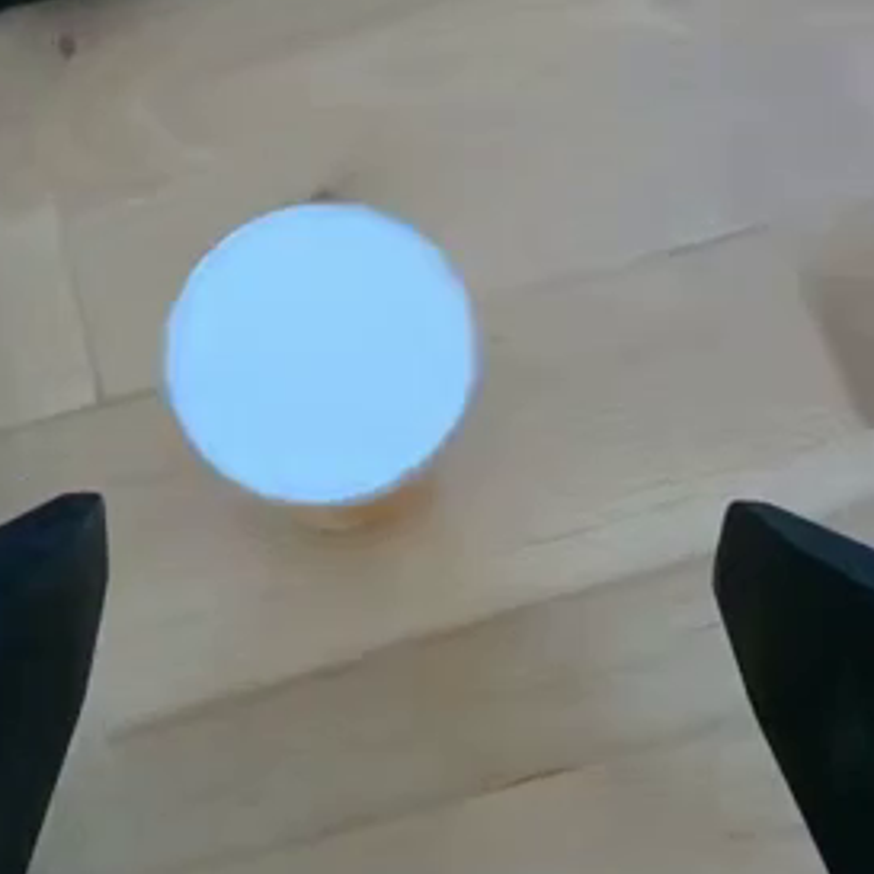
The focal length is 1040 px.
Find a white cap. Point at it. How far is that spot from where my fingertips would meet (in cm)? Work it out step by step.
Where the fingertips would meet: at (416, 557), depth ≈ 11.0 cm
White cap: at (321, 366), depth ≈ 14.9 cm
Forward = object depth - fingertip depth = 14.9 - 11.0 = 3.9 cm
Right of the fingertips ≈ -1.0 cm
Down from the fingertips ≈ -2.0 cm
Straight-line distance = sqrt(forward^2 + right^2 + down^2) = sqrt(3.9^2 + (-1.0)^2 + (-2.0)^2) = 4.5 cm
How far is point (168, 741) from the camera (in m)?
0.204
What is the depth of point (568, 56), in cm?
23.3
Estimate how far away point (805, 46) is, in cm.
22.9
